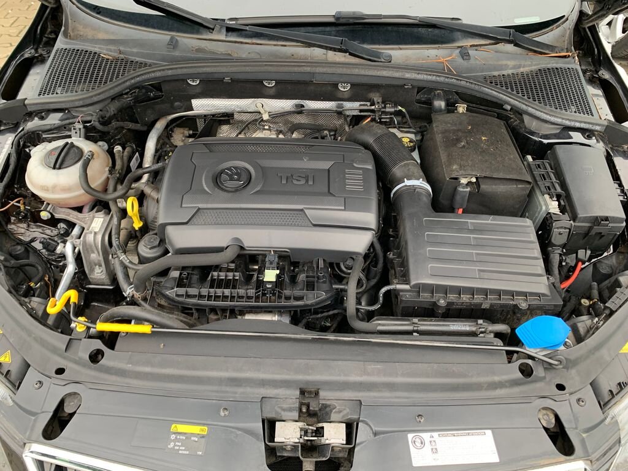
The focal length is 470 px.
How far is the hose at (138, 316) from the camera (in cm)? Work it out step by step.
Endpoints: (99, 317), (187, 326)
True size ≈ 18.8 cm
Apparent size = √((187 - 99)² + (326 - 317)²) = 88 px
Depth = focal length · true size / apparent size = 470 · 18.8 / 88 = 100.4 cm
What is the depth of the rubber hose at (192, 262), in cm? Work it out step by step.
Endpoints: (132, 287), (240, 245)
True size ≈ 24.4 cm
Apparent size = √((240 - 132)² + (287 - 245)²) = 116 px
Depth = focal length · true size / apparent size = 470 · 24.4 / 116 = 98.9 cm
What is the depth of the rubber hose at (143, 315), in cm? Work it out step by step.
Endpoints: (99, 318), (188, 326)
True size ≈ 18.9 cm
Apparent size = √((188 - 99)² + (326 - 318)²) = 89 px
Depth = focal length · true size / apparent size = 470 · 18.9 / 89 = 99.8 cm
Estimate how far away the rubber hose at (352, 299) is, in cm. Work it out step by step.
Endpoints: (356, 256), (373, 332)
True size ≈ 16.1 cm
Apparent size = √((373 - 356)² + (332 - 256)²) = 78 px
Depth = focal length · true size / apparent size = 470 · 16.1 / 78 = 97.0 cm
